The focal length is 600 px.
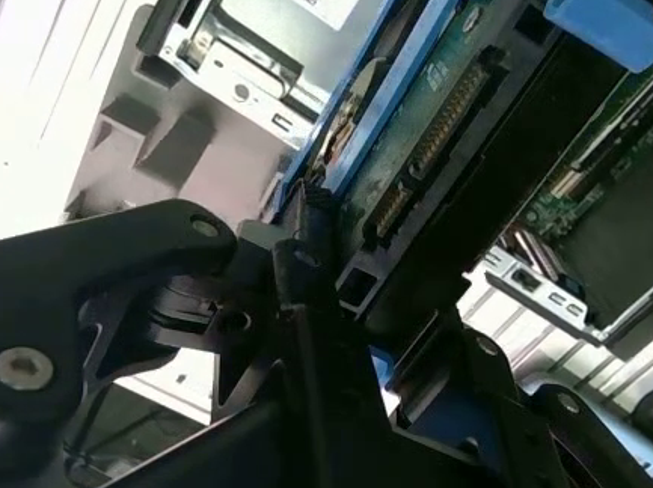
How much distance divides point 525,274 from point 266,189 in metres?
0.23

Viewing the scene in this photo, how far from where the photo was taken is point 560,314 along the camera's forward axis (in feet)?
1.25

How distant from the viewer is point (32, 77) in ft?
1.61

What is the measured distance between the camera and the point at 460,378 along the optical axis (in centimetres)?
11.4

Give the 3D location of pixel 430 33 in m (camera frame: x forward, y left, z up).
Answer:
(0.142, -0.024, 0.049)

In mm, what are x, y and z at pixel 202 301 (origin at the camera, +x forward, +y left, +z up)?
(110, 23, -11)

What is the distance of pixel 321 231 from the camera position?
0.461 ft

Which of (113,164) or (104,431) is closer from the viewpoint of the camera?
(113,164)

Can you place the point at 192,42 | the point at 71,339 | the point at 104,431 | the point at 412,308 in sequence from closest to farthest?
the point at 71,339 < the point at 412,308 < the point at 192,42 < the point at 104,431

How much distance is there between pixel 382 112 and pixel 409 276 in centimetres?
4.7

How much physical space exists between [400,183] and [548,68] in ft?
0.12

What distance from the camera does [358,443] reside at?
7.3cm

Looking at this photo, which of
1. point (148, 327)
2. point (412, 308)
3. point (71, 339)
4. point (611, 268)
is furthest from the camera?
point (611, 268)

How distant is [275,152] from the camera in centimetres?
50.7

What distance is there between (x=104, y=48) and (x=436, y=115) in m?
0.43

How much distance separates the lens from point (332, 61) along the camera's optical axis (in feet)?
1.06

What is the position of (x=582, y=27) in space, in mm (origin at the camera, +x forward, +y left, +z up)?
(101, -42, 36)

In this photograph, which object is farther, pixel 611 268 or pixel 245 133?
pixel 245 133

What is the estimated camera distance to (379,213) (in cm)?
13.0

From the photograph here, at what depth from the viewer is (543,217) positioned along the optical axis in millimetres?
518

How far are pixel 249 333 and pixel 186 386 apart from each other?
0.56m

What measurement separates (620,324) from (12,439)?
1.304 ft

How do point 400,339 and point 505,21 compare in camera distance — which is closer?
point 505,21
